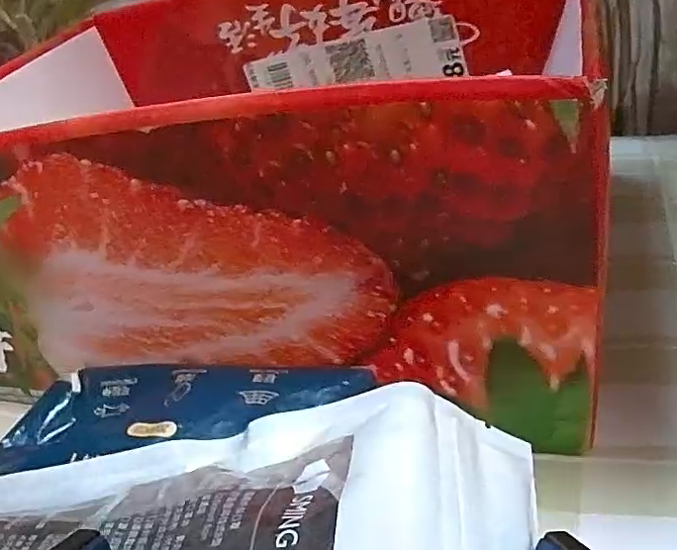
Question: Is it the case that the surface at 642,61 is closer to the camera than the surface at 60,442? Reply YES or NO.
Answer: NO

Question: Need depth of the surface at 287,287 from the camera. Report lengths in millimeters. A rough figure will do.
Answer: 234 mm

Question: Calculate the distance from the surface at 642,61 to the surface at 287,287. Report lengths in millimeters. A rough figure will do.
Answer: 433 mm

